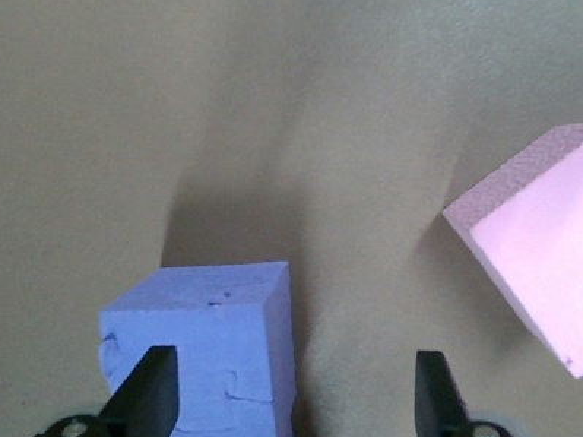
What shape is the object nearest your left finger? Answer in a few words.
Roughly a cube

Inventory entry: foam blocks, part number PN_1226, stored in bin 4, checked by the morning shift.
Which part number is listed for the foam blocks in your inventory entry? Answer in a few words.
PN_1226

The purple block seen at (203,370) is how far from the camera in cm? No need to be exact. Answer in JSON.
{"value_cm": 20}

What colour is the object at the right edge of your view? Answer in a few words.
Pink

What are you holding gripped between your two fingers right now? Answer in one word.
Nothing

